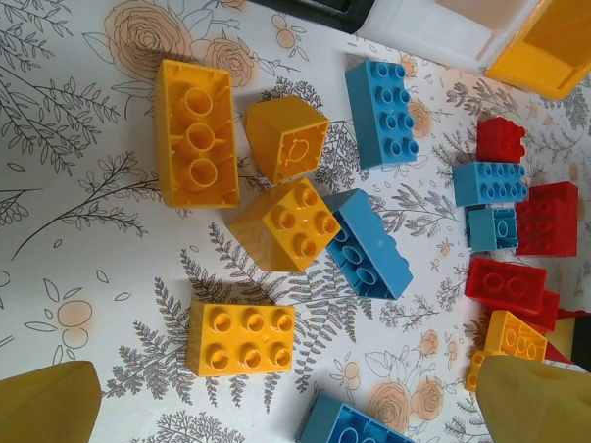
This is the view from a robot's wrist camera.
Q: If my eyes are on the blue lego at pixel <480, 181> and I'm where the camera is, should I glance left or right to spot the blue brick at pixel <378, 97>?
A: Left
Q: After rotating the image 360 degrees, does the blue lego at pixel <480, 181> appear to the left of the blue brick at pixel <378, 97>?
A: No
